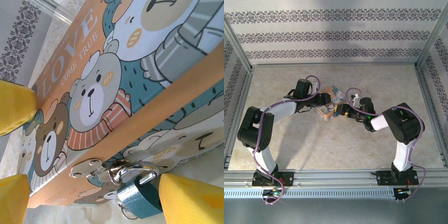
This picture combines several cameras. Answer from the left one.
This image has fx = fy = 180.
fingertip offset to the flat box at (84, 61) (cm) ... left 0.6, then up 5.2, then forward 4.9
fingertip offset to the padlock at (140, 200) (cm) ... right 2.8, then down 2.3, then forward 0.8
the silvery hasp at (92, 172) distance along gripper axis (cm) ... 0.9
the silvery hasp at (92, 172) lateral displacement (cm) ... left 0.1
